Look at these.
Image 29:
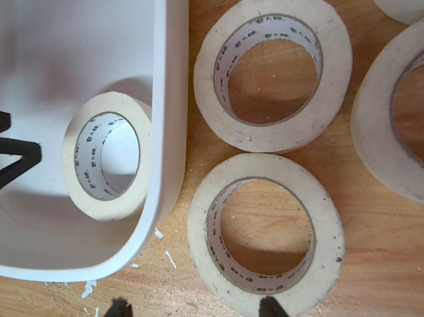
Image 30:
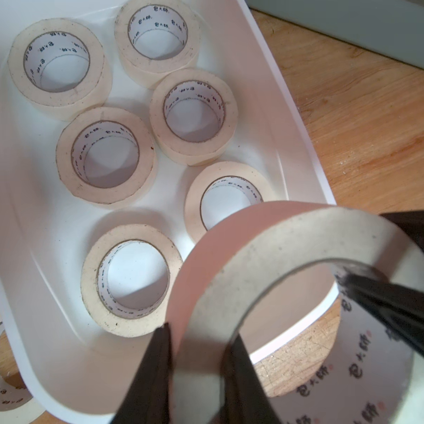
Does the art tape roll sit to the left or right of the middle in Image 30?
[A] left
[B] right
[A]
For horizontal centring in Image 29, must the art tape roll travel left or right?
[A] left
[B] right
[A]
